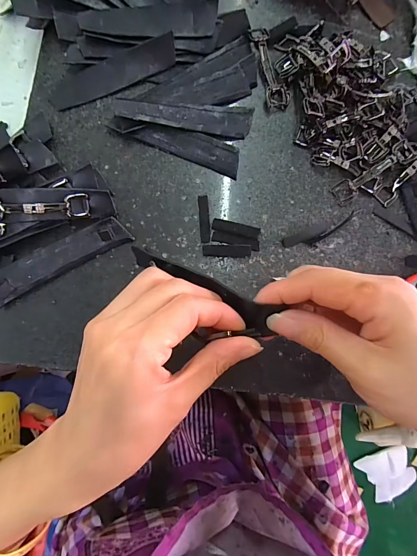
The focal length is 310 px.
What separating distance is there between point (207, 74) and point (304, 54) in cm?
8.5

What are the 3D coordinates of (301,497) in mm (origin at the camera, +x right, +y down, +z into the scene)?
(101, 237, 335)

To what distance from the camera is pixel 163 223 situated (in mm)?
263

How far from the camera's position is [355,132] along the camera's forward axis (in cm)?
27.2

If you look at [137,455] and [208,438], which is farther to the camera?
[208,438]

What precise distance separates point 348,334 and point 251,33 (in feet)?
0.913

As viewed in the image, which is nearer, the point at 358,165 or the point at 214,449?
the point at 358,165

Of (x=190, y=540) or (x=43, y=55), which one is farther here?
(x=43, y=55)

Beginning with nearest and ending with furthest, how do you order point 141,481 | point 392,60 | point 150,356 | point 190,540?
point 150,356, point 190,540, point 392,60, point 141,481

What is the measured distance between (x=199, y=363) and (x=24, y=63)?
0.341m

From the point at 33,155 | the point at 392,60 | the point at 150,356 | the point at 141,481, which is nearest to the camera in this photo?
the point at 150,356

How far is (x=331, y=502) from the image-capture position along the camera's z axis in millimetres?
331

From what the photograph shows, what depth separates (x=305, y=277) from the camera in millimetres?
159

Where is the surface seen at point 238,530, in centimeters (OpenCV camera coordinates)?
(2.8, 23.4, 28.8)

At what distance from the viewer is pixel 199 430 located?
364mm

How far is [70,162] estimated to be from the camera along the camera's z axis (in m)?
0.266

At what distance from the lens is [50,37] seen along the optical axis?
280 mm

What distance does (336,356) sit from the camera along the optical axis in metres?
0.157

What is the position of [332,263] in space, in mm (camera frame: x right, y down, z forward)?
(105, -13, 264)

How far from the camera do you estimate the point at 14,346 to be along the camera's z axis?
254mm

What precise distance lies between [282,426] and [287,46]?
0.380 metres

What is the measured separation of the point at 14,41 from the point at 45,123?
11.9cm

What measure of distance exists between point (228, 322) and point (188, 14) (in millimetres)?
271
